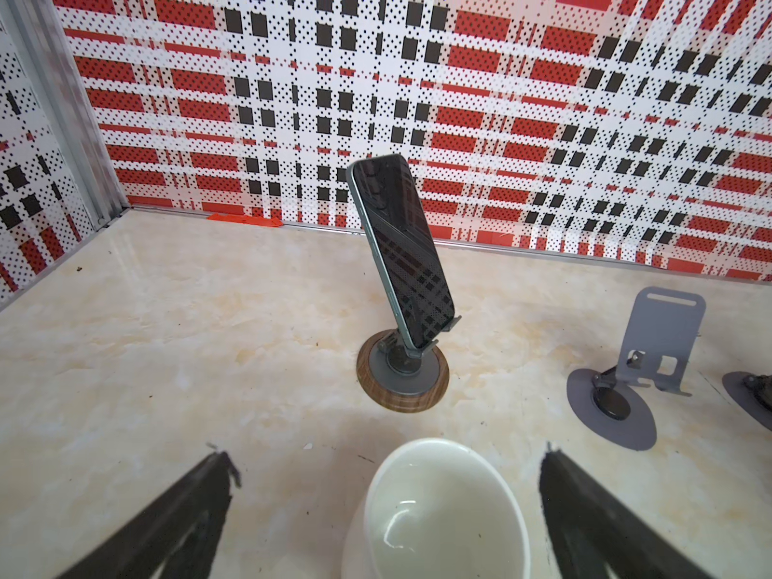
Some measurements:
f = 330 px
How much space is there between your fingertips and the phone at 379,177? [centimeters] 21 centimeters
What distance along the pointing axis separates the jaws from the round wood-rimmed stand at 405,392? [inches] 6 inches
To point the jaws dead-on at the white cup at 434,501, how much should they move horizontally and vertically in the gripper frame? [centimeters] right by 3 centimeters, down by 12 centimeters
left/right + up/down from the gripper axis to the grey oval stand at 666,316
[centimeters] right by 24 centimeters, down by 6 centimeters
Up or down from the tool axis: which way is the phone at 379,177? up
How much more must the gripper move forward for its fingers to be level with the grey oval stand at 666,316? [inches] 7 inches
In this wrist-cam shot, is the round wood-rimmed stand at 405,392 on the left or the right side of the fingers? right
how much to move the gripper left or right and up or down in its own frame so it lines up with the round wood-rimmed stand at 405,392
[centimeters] right by 2 centimeters, down by 13 centimeters
